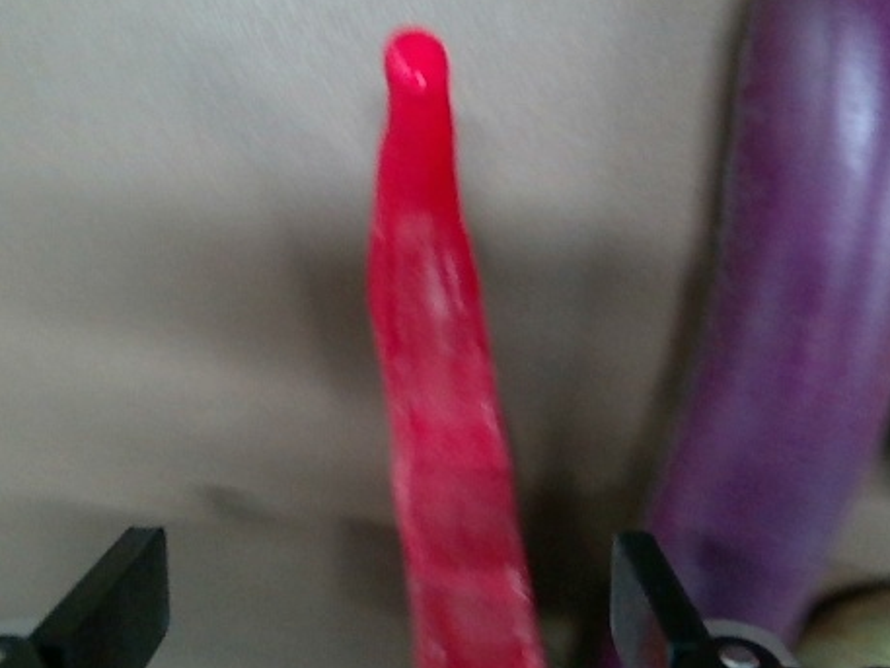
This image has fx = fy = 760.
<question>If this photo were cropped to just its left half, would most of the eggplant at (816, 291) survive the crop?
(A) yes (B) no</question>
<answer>B</answer>
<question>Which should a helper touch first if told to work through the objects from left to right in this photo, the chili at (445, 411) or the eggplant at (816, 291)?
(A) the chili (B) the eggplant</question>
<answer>A</answer>
